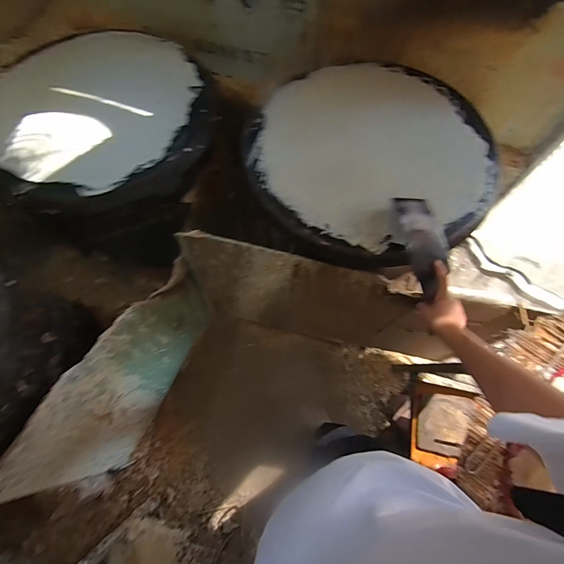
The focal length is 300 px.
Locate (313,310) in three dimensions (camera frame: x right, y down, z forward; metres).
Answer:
(0.112, 0.102, 1.059)

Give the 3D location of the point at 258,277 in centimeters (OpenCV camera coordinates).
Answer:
(-7.0, -1.4, 90.3)

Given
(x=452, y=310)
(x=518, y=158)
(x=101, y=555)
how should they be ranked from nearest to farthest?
(x=452, y=310), (x=101, y=555), (x=518, y=158)

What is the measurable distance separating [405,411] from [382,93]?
1.068 metres

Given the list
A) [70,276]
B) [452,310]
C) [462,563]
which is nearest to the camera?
[462,563]

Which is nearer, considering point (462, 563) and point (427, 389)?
point (462, 563)

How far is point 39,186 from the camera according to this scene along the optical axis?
0.677m

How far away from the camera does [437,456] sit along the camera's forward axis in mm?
959

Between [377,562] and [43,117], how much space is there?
3.430ft

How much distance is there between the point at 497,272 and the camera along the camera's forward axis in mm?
1392

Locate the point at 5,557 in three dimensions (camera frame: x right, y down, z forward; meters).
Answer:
(-0.806, 0.802, 0.874)

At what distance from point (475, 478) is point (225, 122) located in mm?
1209

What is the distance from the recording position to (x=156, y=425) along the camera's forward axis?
114.4cm

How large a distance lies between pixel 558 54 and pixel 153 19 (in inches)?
47.83

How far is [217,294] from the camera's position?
3.575 feet

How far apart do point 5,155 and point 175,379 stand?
0.896m

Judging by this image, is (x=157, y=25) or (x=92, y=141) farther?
(x=157, y=25)

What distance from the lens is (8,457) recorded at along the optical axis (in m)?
0.614

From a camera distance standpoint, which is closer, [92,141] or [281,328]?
[92,141]

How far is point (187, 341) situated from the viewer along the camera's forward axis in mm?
1184

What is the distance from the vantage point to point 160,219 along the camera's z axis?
853mm

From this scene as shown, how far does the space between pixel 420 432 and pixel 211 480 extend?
0.763 meters

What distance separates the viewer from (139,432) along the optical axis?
1061mm
